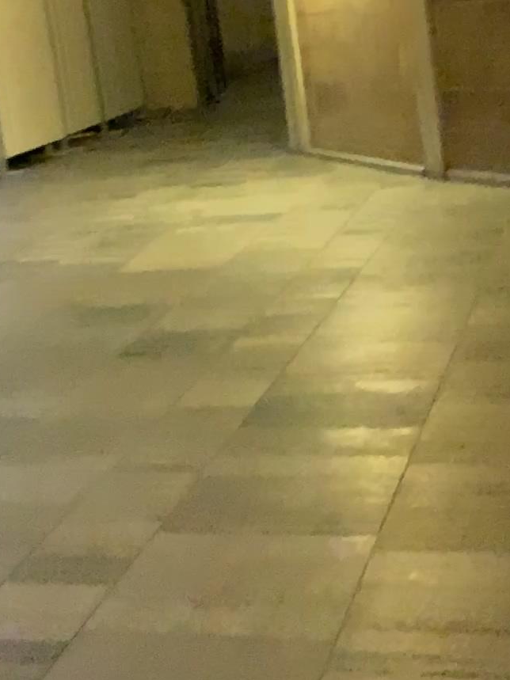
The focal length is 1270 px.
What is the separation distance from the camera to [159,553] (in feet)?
10.8

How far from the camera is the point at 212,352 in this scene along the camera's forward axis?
4892mm

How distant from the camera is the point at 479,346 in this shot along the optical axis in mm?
4583

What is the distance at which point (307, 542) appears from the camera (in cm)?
325

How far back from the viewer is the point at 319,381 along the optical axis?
14.5 ft

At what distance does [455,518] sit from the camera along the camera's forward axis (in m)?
3.26

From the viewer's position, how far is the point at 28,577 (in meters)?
3.24
